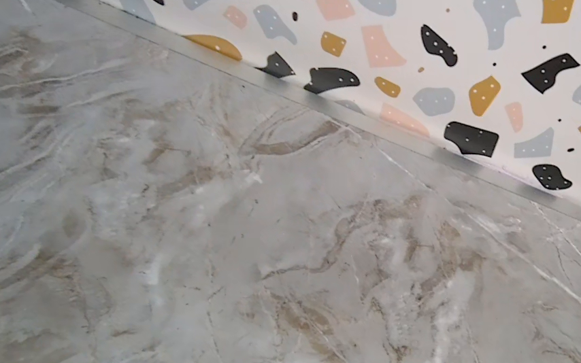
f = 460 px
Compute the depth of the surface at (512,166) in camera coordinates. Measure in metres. Around 0.457 m.
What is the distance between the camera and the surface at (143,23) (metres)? Around 0.466 m.
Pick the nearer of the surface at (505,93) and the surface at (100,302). The surface at (100,302).
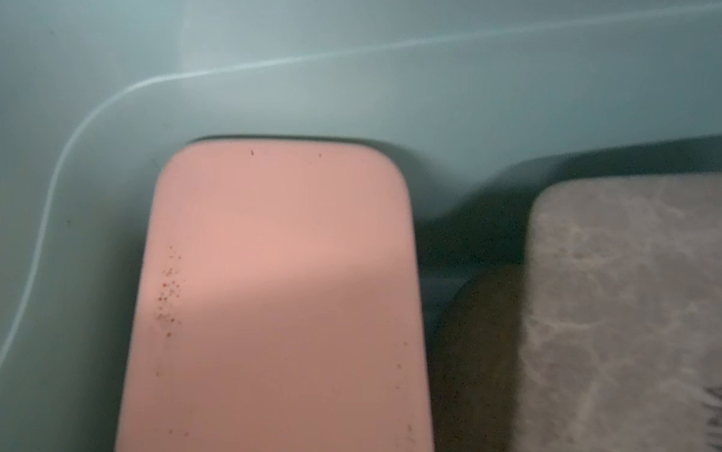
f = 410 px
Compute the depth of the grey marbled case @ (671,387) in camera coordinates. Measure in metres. Around 0.097 m.
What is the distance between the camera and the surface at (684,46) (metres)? Around 0.099 m.
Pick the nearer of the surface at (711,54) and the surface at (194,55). The surface at (194,55).
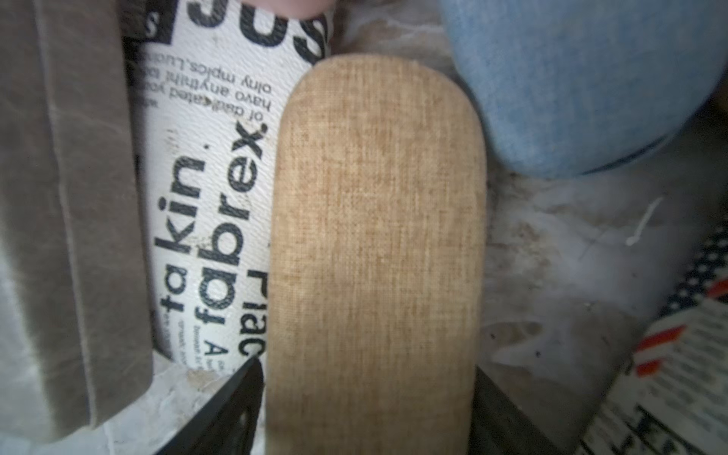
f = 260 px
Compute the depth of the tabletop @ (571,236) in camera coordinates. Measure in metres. Around 0.090 m.
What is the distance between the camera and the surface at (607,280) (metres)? Around 0.088 m.
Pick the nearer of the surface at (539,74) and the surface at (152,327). The surface at (539,74).
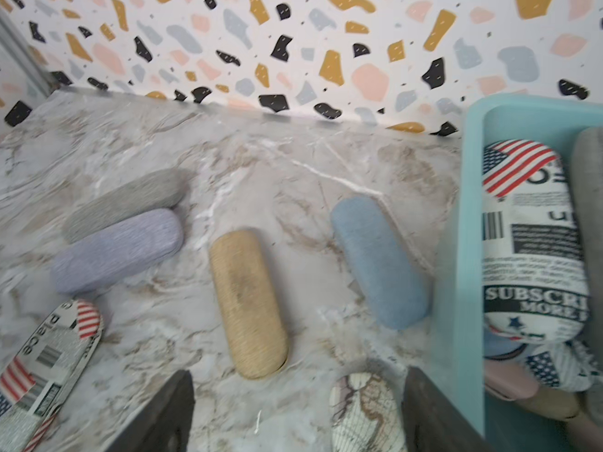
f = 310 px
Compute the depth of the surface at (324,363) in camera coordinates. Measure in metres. Around 0.325 m.
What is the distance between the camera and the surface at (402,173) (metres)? Around 0.445 m.
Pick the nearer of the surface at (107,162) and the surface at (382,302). The surface at (382,302).
